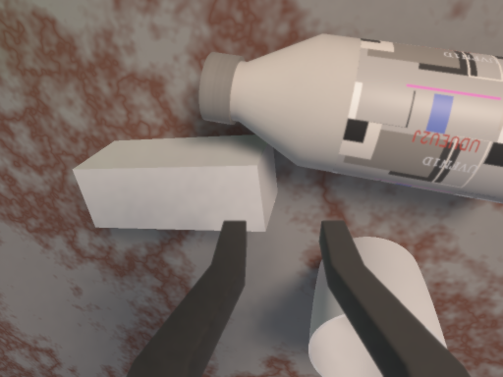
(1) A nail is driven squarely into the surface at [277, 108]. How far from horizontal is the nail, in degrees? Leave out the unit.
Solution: 63
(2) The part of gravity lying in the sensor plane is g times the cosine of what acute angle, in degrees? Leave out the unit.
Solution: 58
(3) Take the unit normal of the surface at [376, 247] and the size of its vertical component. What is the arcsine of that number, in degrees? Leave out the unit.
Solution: 4
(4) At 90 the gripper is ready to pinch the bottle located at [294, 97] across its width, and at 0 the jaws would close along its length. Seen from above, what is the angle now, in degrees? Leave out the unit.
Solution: 6
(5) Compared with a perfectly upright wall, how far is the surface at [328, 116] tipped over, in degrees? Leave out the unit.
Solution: 82
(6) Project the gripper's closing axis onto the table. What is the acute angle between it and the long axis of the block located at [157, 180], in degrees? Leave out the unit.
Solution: 6
